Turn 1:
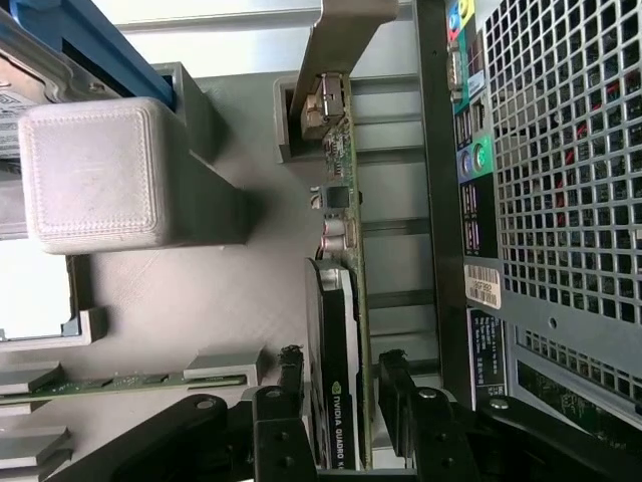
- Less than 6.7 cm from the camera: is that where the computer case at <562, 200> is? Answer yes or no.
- no
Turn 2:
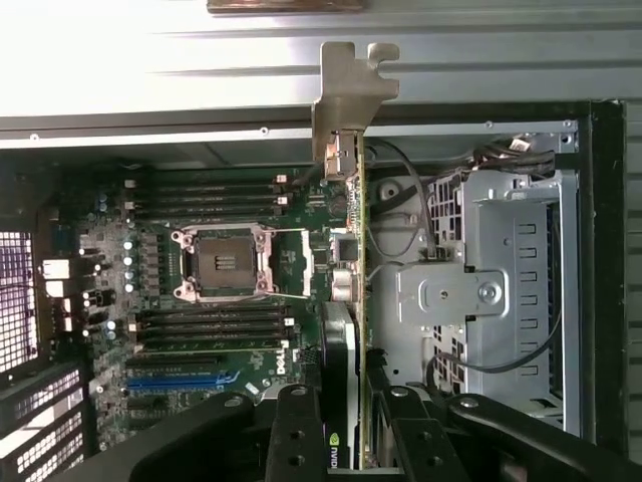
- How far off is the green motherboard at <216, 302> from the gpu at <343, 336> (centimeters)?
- 27.7 cm
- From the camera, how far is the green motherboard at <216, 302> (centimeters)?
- 38.8 cm
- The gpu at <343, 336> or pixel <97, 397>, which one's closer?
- the gpu at <343, 336>
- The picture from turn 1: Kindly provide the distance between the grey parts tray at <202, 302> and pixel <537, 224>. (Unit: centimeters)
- 16.4 cm
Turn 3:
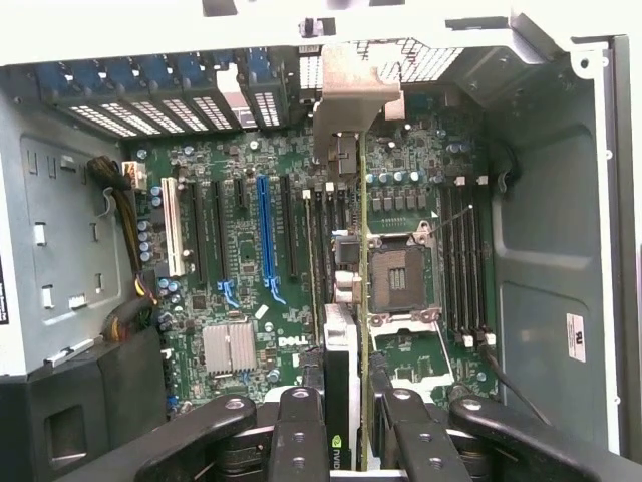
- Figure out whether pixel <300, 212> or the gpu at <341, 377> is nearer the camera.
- the gpu at <341, 377>
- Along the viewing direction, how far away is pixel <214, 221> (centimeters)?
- 35.6 cm
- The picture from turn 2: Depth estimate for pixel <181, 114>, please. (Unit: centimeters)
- 23.6 cm
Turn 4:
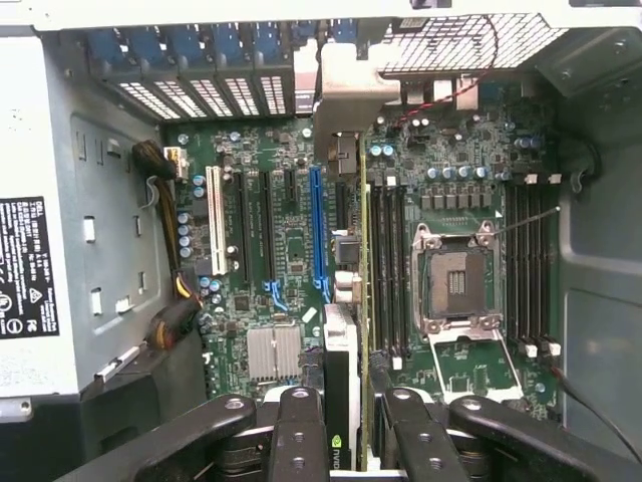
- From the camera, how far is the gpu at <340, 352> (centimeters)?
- 12.9 cm
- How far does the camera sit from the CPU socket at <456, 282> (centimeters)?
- 33.6 cm
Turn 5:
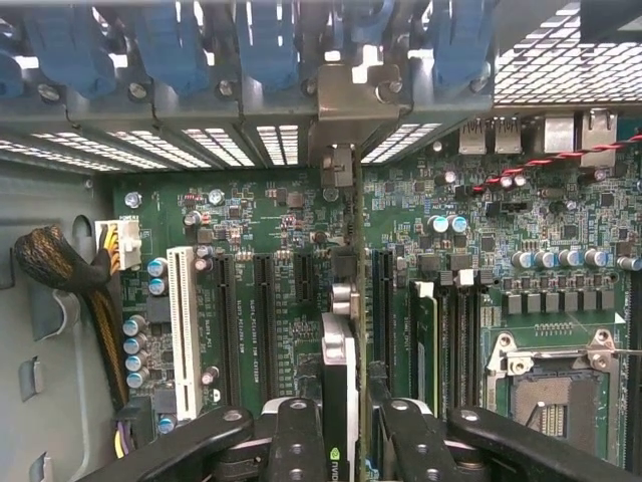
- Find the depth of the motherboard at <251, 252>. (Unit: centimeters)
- 20.5 cm
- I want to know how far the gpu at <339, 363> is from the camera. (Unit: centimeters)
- 13.5 cm
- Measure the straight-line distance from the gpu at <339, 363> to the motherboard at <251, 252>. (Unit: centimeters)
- 9.0 cm
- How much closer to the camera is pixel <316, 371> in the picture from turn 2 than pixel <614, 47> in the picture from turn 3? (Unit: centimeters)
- 8.1 cm
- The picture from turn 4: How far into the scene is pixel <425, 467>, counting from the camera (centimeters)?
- 7.3 cm
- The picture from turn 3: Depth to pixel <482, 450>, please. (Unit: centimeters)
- 9.4 cm
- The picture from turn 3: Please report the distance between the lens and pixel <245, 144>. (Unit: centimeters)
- 35.5 cm
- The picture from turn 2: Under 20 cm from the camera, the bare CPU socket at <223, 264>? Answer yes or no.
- no
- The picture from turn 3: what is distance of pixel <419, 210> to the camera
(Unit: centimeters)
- 36.1 cm
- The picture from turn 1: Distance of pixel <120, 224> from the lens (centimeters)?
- 7.3 cm
